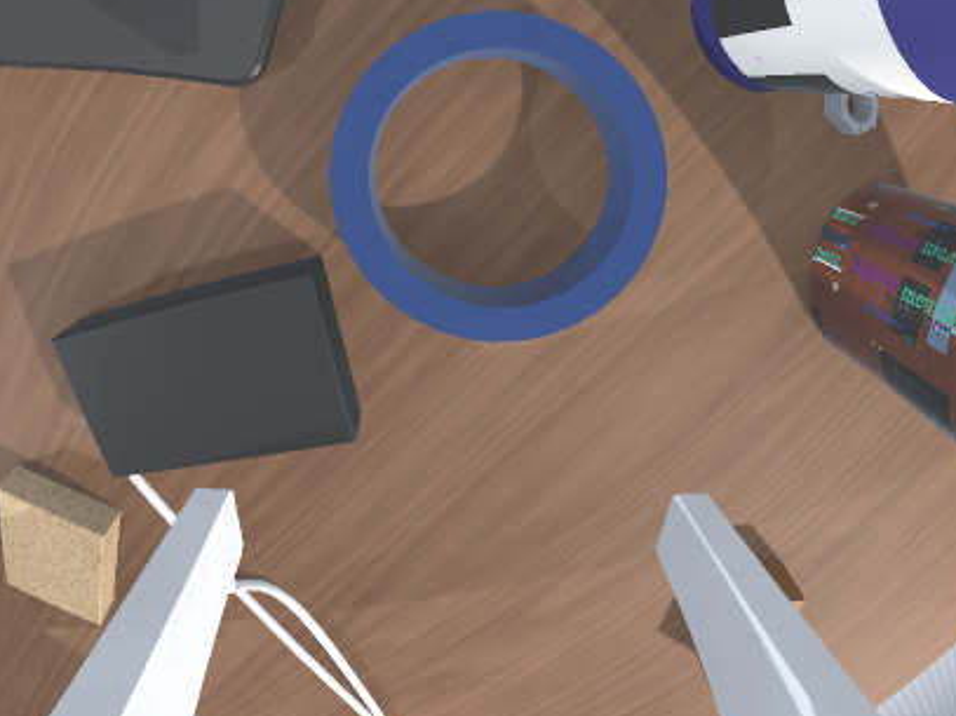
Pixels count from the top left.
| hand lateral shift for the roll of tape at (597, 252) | 4.8 centimeters right |
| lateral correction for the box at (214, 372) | left |
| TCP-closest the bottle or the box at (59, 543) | the bottle |
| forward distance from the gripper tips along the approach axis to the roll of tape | 8.3 centimeters |
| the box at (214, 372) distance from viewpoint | 18.0 centimeters |
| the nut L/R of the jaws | right |
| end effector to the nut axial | 9.2 centimeters |
